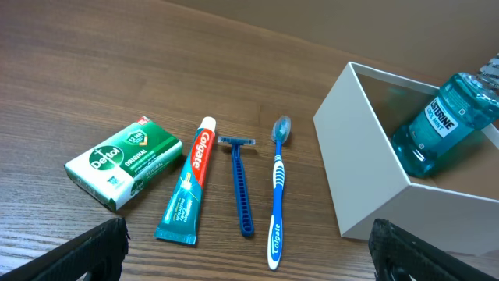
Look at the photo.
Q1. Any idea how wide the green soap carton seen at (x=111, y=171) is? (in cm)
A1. 5.4 centimetres

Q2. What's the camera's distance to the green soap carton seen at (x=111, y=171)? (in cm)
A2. 21.3 centimetres

